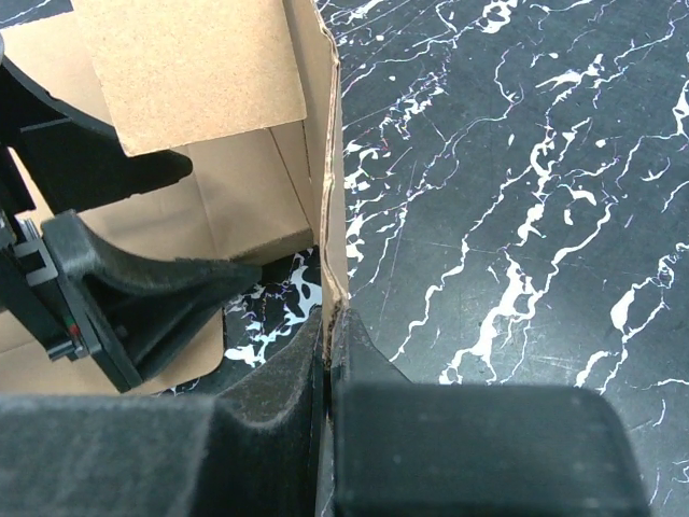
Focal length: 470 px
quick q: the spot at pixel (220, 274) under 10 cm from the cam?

No

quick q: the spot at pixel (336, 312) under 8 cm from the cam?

No

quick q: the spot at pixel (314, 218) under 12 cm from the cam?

No

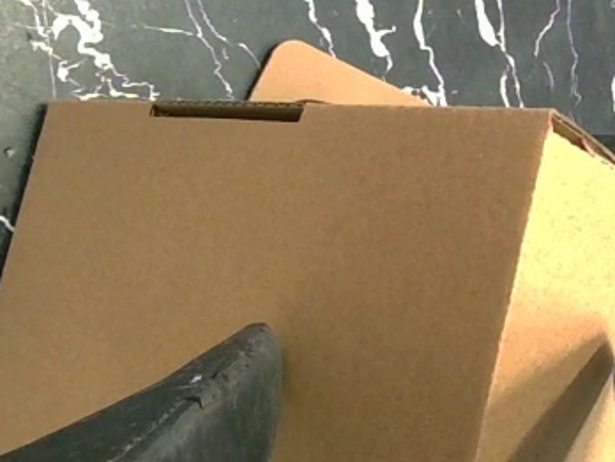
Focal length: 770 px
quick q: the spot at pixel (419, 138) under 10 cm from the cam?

No

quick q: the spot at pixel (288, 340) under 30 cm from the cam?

Yes

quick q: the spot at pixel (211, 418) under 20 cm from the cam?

Yes

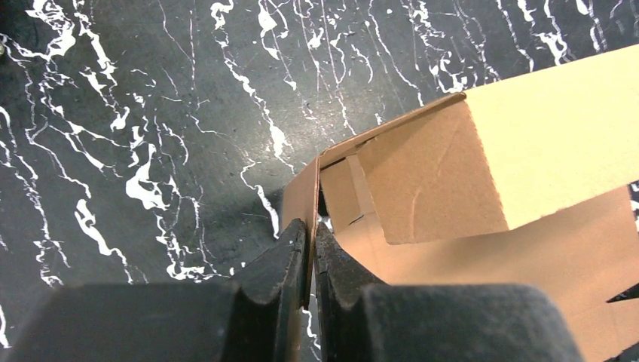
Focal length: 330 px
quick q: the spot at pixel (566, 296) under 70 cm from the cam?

Yes

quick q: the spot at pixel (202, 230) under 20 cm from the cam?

No

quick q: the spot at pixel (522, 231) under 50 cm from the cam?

Yes

